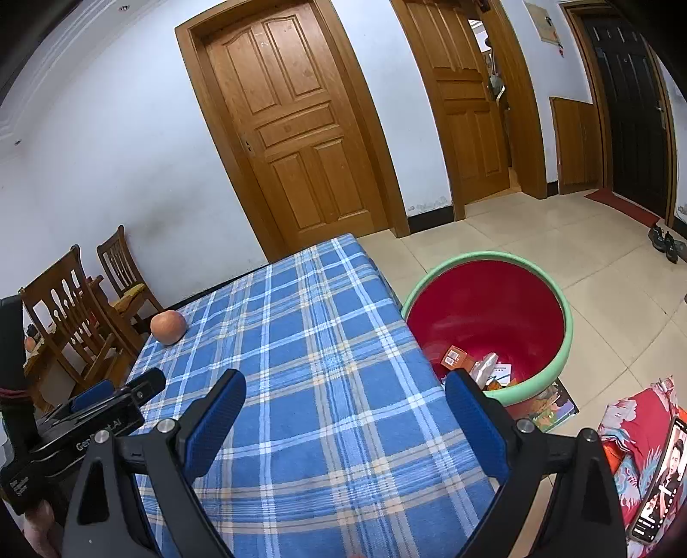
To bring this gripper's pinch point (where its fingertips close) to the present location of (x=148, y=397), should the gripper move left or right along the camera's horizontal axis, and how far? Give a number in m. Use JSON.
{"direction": "left", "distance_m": 0.137}

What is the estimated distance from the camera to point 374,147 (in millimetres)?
1392

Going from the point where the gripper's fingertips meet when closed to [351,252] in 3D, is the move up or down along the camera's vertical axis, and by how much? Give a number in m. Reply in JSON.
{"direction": "up", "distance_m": 0.122}

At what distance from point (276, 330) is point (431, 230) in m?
1.573

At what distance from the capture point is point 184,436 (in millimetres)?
63

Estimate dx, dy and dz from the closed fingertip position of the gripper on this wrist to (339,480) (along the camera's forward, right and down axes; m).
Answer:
(0.049, -0.005, 0.111)

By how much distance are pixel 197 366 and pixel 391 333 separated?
0.301 meters

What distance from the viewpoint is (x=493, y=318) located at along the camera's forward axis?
0.425 meters

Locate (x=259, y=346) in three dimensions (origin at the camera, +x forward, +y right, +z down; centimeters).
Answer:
(35.3, -11.9, 6.6)

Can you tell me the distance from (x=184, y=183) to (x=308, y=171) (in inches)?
33.37

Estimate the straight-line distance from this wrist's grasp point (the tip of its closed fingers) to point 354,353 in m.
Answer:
0.161

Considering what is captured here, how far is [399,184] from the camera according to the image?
60.57 inches

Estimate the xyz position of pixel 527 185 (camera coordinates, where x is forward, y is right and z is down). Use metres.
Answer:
(1.743, 1.606, -0.992)

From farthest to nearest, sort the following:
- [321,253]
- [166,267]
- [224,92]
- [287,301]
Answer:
1. [166,267]
2. [224,92]
3. [321,253]
4. [287,301]

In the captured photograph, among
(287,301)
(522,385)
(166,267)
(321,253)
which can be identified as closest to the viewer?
(522,385)

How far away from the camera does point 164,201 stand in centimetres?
138.9

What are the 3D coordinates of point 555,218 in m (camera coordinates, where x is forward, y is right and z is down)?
(1.338, 1.477, -0.560)

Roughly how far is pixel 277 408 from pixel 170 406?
0.194 meters

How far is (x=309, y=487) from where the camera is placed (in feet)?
0.584

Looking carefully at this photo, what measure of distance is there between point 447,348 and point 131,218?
2.080 m

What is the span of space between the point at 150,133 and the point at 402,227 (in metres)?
1.859

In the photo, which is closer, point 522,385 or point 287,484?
point 287,484

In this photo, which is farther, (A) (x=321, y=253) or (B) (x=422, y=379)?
(A) (x=321, y=253)

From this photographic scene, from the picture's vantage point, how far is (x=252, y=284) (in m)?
0.519

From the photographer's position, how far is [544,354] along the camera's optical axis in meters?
0.314

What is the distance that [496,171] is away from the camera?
184.4cm
